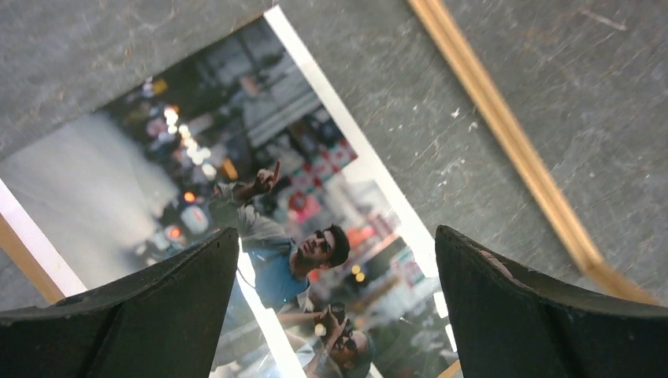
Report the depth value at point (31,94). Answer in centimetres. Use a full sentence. Point (31,94) lies at roughly 29.1 centimetres from the camera.
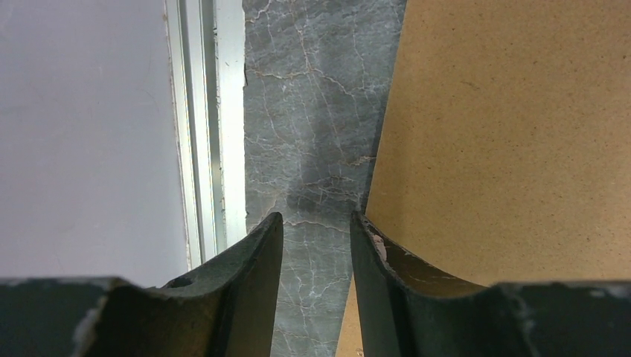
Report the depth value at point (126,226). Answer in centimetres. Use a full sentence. Point (126,226) lies at roughly 20.8 centimetres from the camera.
